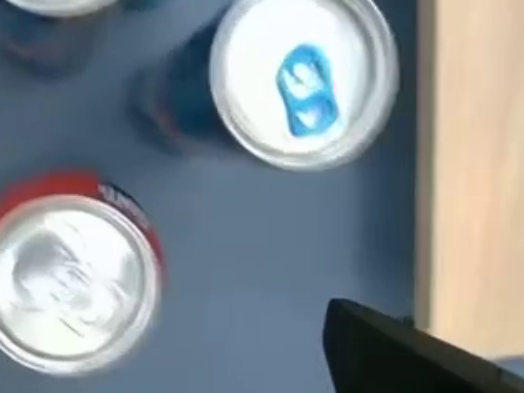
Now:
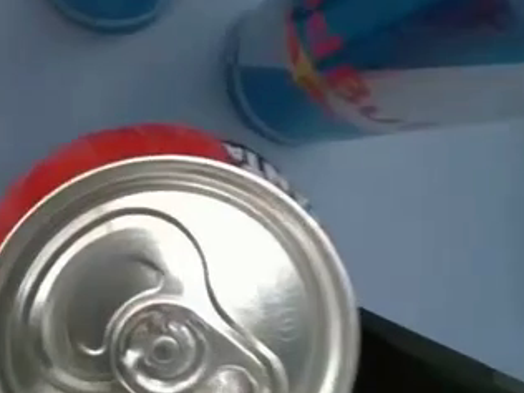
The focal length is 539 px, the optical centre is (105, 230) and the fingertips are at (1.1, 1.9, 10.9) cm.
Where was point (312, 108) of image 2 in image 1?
[177, 146]
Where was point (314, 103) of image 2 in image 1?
[176, 141]
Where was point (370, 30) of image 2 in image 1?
[186, 116]
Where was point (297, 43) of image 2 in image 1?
[164, 111]
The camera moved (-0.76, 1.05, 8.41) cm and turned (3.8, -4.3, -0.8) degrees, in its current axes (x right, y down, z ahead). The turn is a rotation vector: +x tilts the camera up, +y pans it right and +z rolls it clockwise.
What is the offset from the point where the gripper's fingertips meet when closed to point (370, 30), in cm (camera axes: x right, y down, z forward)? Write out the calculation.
Same point in image 1: (186, 116)
Lens distortion: small
With the camera's turn undone = (186, 116) rotated by (-3.8, 4.3, 0.8) degrees = (228, 153)
Parallax in x = 228 - 370 = -142 px
Pixels from centre = 228 - 105 = 123 px
Depth = (focal length × move right - pixels from centre × move ahead) / parallax = (539 × (-0.76) - 123 × 8.41) / (-142) = (-409.64 - 1034.43) / (-142) = -1444.07 / (-142) = 10.2 cm
Right of the camera = (x - centre x) × depth / focal length = (370 - 105) × 10.2 / 539 = 5.0 cm
Down from the camera = (y - centre y) × depth / focal length = (30 - 230) × 10.2 / 539 = -3.8 cm
Offset = (right, down, depth) - fingertips = (5.0, -3.8, 10.2) - (1.1, 1.9, 10.9) = (3.9, -5.7, -0.7) cm
Between the fingers? no
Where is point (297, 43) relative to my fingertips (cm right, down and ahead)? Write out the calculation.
Same point in image 1: (164, 111)
Lens distortion: small
With the camera's turn undone = (164, 111) rotated by (-3.8, 4.3, 0.8) degrees = (206, 148)
Parallax in y = 148 - 43 = 105 px
Pixels from centre = 148 - 230 = -82 px
Depth = (focal length × move down - pixels from centre × move ahead) / parallax = (539 × 1.05 - (-82) × 8.41) / 105 = (565.95 - (-689.62)) / 105 = 1255.57 / 105 = 12.0 cm
Right of the camera = (x - centre x) × depth / focal length = (297 - 105) × 12.0 / 539 = 4.3 cm
Down from the camera = (y - centre y) × depth / focal length = (43 - 230) × 12.0 / 539 = -4.2 cm
Offset = (right, down, depth) - fingertips = (4.3, -4.2, 12.0) - (1.1, 1.9, 10.9) = (3.2, -6.1, 1.1) cm
Between the fingers? no
